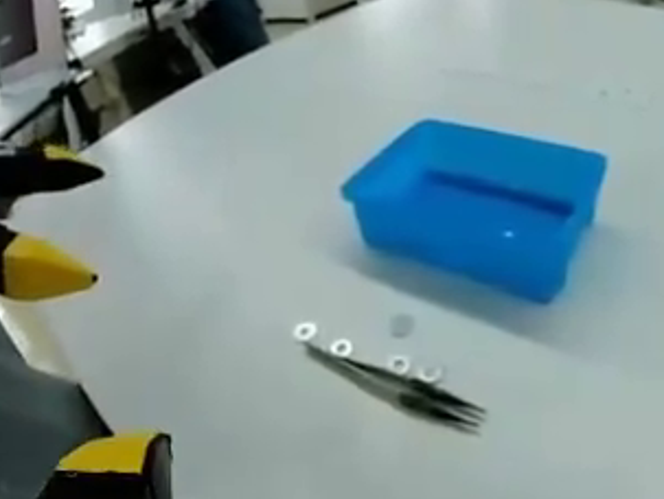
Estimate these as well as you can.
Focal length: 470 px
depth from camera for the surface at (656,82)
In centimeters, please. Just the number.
47.0
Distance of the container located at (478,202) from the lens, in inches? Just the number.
14.4
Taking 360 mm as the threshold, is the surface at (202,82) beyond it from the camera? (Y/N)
Y.
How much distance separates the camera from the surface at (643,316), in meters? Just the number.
0.247
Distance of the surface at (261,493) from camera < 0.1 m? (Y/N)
N.
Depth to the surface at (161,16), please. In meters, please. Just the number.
1.861
